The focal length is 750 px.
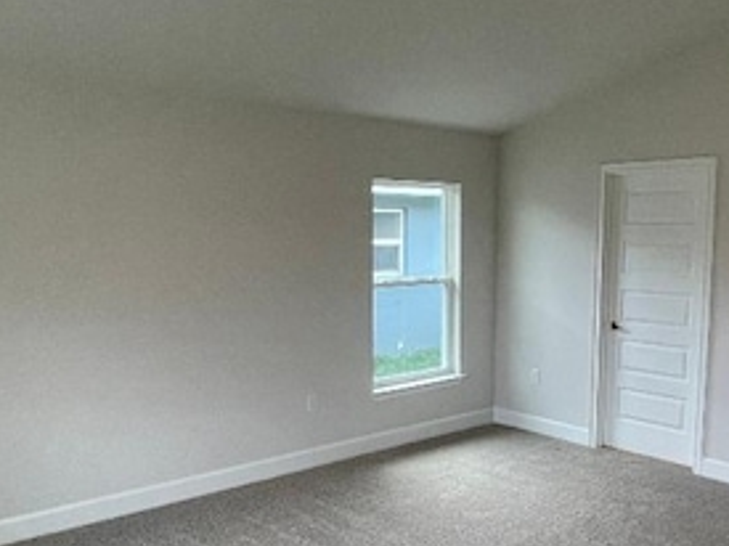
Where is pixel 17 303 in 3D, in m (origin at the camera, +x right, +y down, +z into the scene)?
(-1.66, 0.16, 3.75)

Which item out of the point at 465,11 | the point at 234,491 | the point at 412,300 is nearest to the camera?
the point at 465,11

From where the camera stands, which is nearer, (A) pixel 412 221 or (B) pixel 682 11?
(B) pixel 682 11

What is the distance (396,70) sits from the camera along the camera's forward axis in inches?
167

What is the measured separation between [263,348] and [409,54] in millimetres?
1930

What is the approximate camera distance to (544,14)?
3808mm

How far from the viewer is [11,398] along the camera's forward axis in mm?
3760

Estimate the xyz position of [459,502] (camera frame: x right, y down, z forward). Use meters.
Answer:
(0.55, 1.31, 4.15)

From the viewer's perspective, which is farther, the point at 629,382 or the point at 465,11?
the point at 629,382

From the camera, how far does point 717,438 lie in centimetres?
447

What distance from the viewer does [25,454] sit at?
12.5 ft

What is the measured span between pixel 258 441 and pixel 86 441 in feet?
3.39

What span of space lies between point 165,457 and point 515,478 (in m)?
2.09

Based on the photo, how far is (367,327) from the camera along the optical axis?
5102mm

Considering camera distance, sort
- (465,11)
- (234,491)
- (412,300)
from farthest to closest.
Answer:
(412,300), (234,491), (465,11)

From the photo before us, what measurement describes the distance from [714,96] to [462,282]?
2.16 metres

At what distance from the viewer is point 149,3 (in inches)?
128

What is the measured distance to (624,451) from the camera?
199 inches

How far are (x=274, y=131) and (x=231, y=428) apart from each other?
1798mm

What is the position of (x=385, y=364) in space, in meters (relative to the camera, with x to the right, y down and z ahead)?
(0.18, 0.69, 5.48)

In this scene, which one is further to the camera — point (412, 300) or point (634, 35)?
point (412, 300)

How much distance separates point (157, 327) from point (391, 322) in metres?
1.81

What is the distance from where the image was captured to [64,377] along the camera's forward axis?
3.90 m
